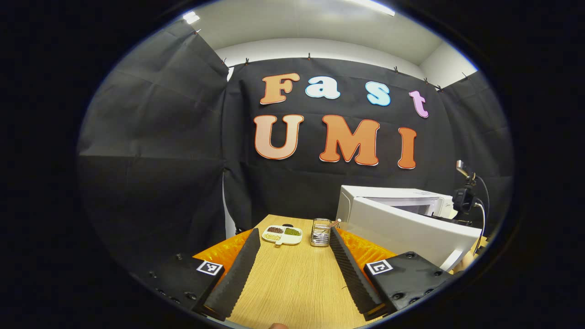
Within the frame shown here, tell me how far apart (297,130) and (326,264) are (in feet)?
2.496

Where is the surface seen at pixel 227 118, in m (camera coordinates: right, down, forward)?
(-0.426, -0.367, 0.851)

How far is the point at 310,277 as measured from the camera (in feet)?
0.935

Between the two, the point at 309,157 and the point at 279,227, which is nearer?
the point at 279,227

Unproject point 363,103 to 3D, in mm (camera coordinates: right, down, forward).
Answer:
(469, -475, 788)

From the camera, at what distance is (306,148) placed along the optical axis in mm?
826

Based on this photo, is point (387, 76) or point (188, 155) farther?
point (387, 76)

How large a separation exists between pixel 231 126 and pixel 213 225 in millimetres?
729

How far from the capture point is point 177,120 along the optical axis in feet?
1.671

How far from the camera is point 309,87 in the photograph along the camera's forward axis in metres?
0.847

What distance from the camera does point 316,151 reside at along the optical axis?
32.24 inches

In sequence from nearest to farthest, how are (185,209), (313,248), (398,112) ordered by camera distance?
(313,248) < (185,209) < (398,112)

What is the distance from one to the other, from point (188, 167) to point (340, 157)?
81.3cm

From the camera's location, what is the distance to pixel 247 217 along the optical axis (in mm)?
941

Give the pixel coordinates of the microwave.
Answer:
(392, 197)

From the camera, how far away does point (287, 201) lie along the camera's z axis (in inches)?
33.90

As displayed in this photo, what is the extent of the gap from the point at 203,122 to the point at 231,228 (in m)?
0.830

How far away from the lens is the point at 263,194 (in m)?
0.889
